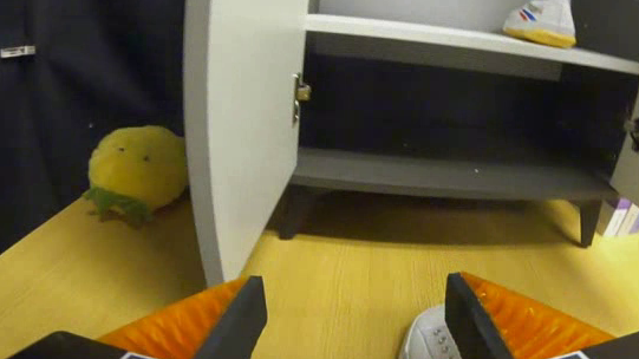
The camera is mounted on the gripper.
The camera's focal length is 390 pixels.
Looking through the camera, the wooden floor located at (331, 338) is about 39cm away.
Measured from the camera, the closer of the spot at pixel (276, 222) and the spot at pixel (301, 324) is the spot at pixel (301, 324).
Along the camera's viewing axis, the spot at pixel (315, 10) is 56cm out.
